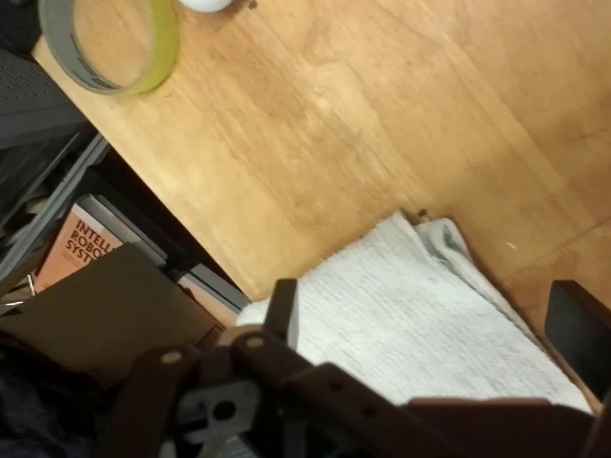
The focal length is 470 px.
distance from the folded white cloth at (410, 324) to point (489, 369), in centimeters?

5.9 cm.

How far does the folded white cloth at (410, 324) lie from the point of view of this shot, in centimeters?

30.5 cm.

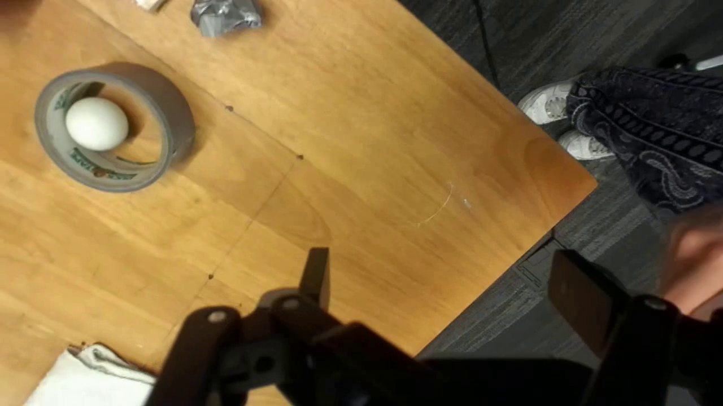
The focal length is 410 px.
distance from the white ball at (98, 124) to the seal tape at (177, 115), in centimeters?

5.7 cm.

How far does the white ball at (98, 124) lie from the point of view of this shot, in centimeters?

30.6 cm.

